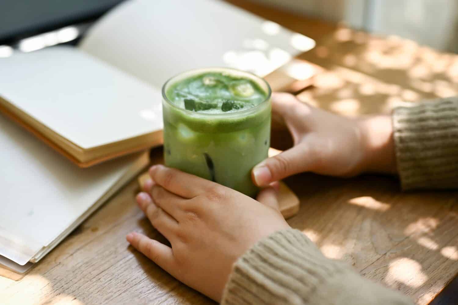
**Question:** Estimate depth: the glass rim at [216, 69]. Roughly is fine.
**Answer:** roughly 53 cm

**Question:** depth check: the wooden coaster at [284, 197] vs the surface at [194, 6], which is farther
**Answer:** the surface at [194, 6]

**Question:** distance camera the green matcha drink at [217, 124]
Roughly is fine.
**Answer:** roughly 48 cm

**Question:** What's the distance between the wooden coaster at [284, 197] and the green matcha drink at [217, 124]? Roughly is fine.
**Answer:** roughly 9 cm

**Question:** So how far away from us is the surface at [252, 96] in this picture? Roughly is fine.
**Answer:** roughly 51 cm

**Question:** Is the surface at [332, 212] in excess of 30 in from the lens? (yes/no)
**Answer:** no

